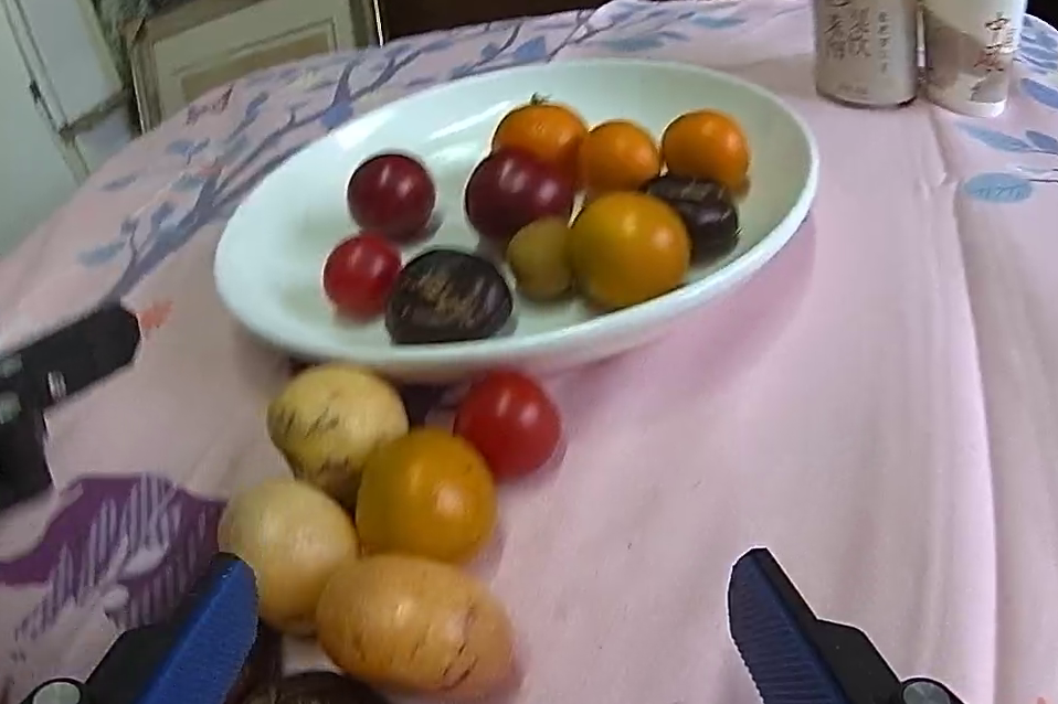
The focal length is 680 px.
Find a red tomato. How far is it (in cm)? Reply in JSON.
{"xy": [362, 272], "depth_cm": 25.3}
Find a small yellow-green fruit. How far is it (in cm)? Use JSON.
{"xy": [542, 255], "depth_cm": 22.9}
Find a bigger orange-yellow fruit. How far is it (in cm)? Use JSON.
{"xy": [627, 249], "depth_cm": 21.0}
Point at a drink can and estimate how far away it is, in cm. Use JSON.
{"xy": [863, 23], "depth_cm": 29.6}
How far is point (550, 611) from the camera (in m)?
0.165
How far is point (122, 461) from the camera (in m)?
0.246
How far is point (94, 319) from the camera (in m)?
0.157
